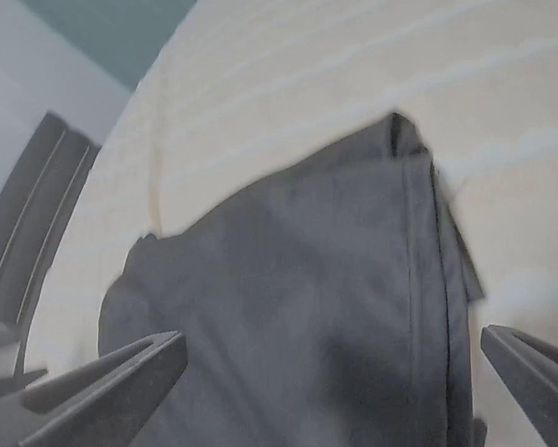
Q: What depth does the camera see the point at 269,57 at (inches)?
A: 14.3 in.
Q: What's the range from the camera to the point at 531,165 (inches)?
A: 5.3 in.
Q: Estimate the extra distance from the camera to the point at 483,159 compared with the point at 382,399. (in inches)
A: 1.3 in.
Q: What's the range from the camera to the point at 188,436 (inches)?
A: 7.1 in.
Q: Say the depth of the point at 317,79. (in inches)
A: 11.1 in.
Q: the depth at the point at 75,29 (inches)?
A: 65.9 in.
